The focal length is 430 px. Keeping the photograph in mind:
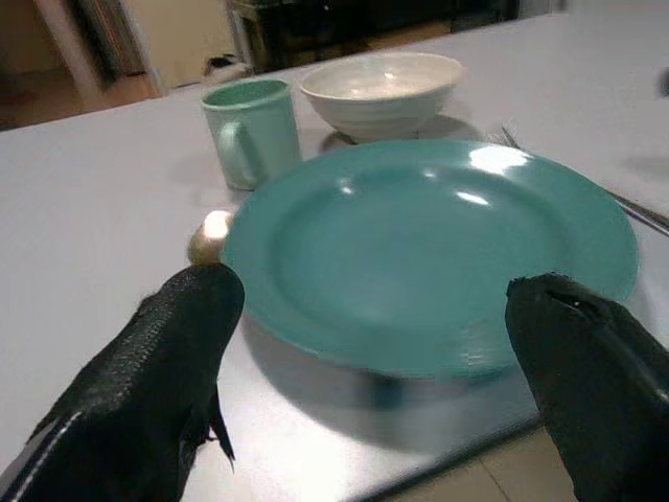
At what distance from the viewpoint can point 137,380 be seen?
0.061 m

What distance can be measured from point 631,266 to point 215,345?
0.660 ft

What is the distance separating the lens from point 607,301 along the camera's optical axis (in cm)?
7.4

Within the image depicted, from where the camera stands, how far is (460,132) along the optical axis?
427 millimetres

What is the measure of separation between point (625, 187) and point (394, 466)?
0.896 feet

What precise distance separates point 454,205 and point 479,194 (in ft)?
0.064

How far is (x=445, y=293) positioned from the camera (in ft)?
0.768

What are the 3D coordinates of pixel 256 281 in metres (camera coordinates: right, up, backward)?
(-0.042, -0.016, -0.226)

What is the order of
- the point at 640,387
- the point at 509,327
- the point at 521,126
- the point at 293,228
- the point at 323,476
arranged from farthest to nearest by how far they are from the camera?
the point at 521,126 → the point at 293,228 → the point at 323,476 → the point at 509,327 → the point at 640,387

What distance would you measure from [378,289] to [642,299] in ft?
0.459

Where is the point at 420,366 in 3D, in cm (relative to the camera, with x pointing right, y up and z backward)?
(3.4, -4.6, -17.2)

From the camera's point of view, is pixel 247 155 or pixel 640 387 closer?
pixel 640 387

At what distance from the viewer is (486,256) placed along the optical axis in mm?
253

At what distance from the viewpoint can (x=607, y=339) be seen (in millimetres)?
68

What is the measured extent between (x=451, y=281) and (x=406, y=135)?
7.94 inches

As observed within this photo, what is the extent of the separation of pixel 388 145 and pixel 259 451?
238 mm

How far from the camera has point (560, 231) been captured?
246 millimetres

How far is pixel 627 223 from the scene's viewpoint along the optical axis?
0.225 m

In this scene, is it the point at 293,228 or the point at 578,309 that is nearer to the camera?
the point at 578,309

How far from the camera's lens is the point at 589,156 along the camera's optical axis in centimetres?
35.9

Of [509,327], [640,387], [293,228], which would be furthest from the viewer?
[293,228]

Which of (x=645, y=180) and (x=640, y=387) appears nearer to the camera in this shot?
(x=640, y=387)

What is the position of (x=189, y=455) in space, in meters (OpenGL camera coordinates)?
(-0.025, -0.034, -0.071)
